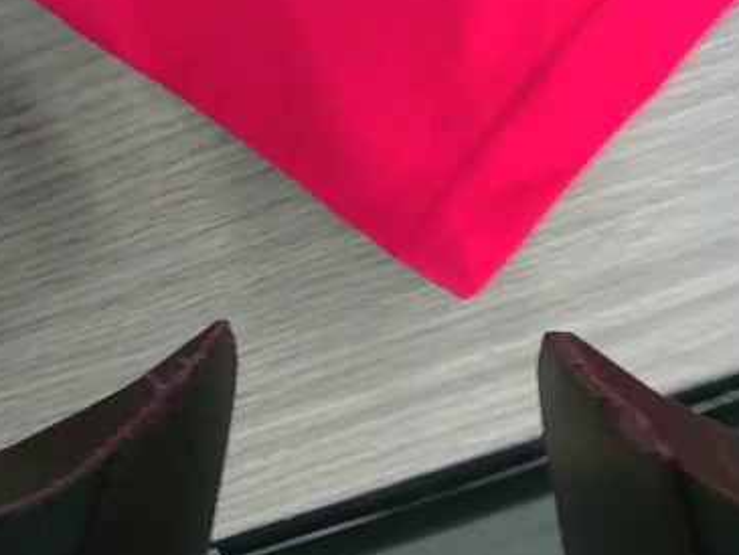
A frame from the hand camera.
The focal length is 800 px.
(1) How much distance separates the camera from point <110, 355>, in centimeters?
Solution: 18.4 cm.
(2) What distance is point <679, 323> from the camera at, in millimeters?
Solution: 195 mm.
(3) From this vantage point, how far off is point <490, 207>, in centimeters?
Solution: 17.2 cm.
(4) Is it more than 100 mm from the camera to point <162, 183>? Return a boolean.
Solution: True
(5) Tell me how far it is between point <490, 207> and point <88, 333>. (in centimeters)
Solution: 9.4 cm.
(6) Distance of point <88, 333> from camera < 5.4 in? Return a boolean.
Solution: False
